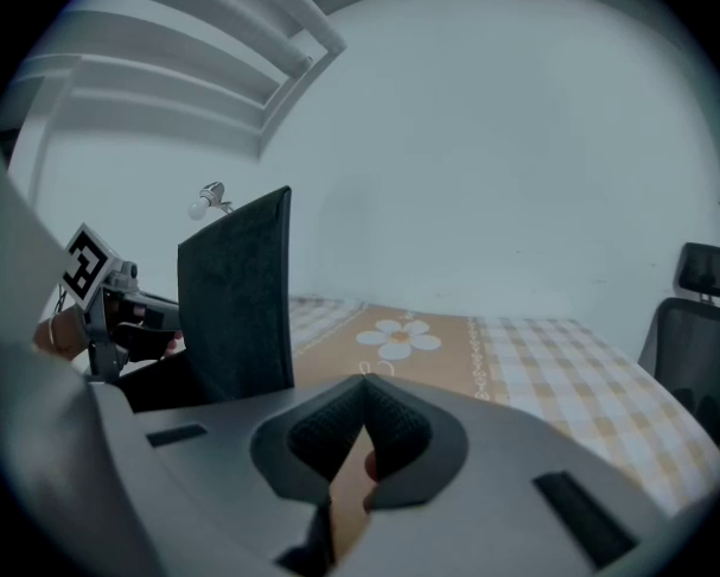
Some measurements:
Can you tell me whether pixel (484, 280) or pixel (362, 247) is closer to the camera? Pixel (484, 280)
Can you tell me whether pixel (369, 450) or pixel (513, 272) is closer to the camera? Pixel (369, 450)
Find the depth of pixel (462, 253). Approximately 43.6 cm
